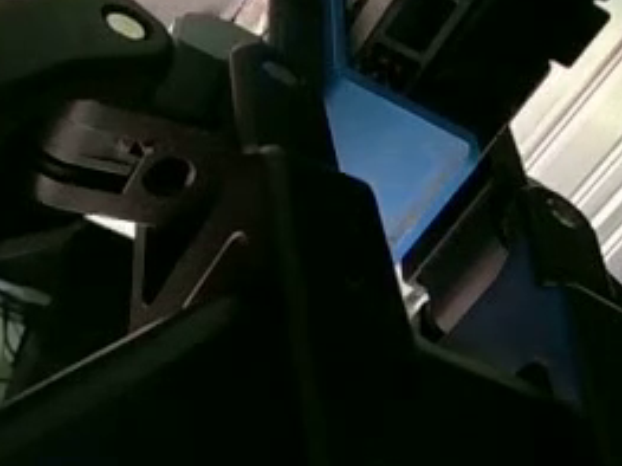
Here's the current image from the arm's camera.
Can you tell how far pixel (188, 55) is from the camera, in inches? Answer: 4.6 in
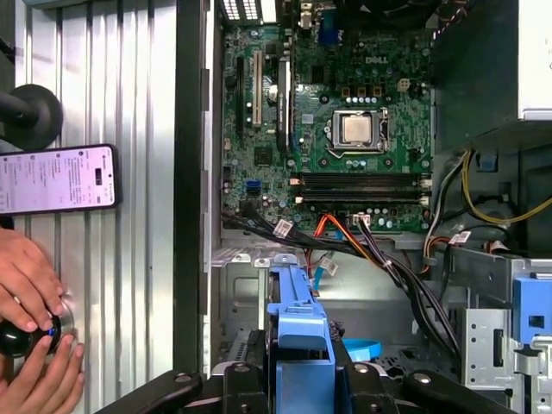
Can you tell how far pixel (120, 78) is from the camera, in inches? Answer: 16.9 in
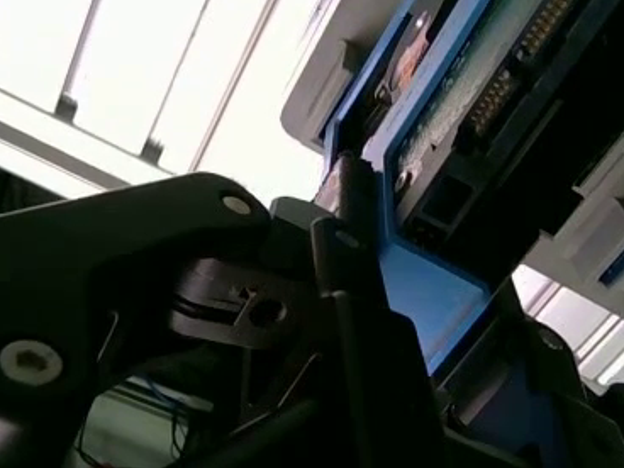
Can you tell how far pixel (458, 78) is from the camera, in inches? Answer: 5.6 in
